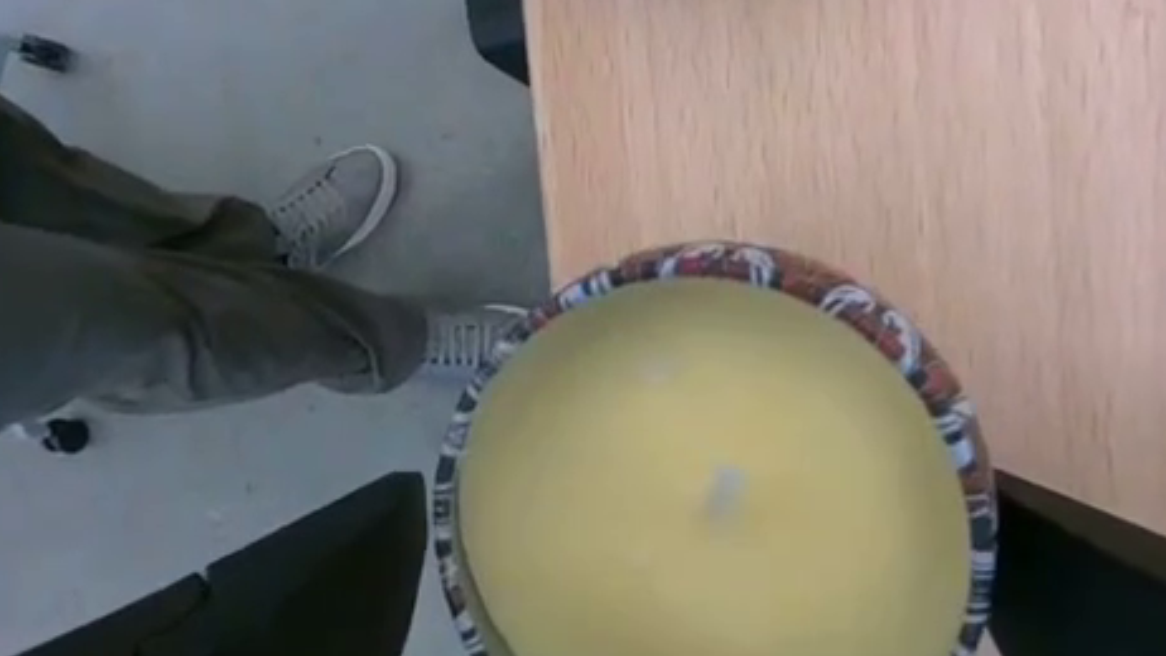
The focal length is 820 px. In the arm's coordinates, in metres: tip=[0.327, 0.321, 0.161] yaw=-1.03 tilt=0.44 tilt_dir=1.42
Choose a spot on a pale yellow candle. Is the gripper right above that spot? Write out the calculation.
Pale yellow candle: pixel (712, 510)
Where the gripper would land: (691, 502)
Gap right in the image ≈ 0.009 m
Gap up in the image ≈ 0.006 m
Image right, in the arm's axes = (cos(yaw), sin(yaw)) = (cos(-1.03), sin(-1.03)) = (0.515, -0.857)
Image up, in the arm's axes = (-sin(yaw), cos(yaw)) = (0.857, 0.515)
Move = gap right × image right + gap up × image up = 0.009 × (0.515, -0.857) + 0.006 × (0.857, 0.515) = (0.010, -0.005) m
Goal = tip + move = (0.327, 0.321) + (0.010, -0.005) = (0.337, 0.316) m
Length of the move = √(0.010² + (-0.005)²) = 0.011 m
Lined up (within 0.02 m)? 0.011 < 0.02, so yes
